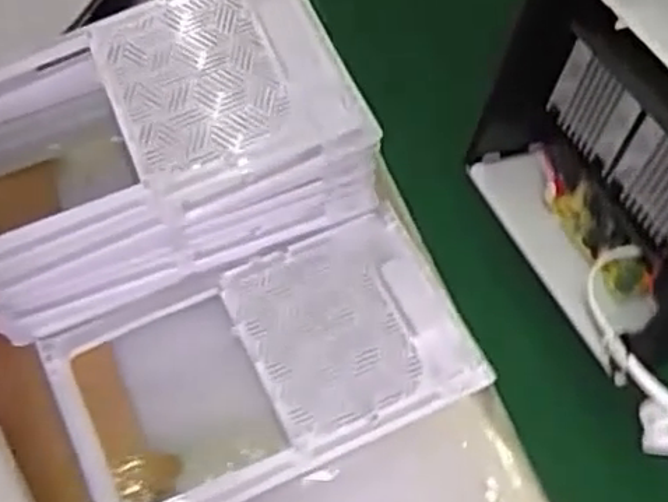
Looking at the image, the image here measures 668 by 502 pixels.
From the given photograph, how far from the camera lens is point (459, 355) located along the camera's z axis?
792 millimetres

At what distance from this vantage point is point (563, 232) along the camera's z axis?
25.46 inches

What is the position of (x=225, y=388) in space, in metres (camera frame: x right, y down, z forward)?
(-0.095, 0.120, 0.768)

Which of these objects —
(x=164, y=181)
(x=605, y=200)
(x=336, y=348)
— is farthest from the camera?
(x=336, y=348)

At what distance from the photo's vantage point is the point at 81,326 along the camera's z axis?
0.773 metres

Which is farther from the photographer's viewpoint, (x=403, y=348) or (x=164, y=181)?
(x=403, y=348)

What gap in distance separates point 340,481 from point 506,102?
335 millimetres

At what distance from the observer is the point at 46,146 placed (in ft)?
2.764

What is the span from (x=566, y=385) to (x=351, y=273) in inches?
14.04

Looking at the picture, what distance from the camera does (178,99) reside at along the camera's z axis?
730 millimetres

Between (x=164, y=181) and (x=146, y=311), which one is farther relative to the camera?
(x=146, y=311)

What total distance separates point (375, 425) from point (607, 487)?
0.386 metres

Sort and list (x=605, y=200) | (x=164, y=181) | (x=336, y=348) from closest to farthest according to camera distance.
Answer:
(x=605, y=200) < (x=164, y=181) < (x=336, y=348)

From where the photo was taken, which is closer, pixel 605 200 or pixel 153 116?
pixel 605 200

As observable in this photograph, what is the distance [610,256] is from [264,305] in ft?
1.037

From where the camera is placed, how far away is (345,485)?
29.02 inches

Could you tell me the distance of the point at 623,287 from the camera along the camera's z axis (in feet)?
2.012

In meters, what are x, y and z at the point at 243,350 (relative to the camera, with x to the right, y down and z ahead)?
(-0.079, 0.087, 0.774)

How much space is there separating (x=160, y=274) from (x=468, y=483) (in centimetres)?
31.9

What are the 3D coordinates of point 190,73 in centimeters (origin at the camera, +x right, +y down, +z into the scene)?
(-12.1, -14.9, 74.1)

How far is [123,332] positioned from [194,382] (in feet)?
0.258

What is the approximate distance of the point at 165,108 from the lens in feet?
2.381

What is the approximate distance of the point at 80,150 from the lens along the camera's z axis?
0.859 metres
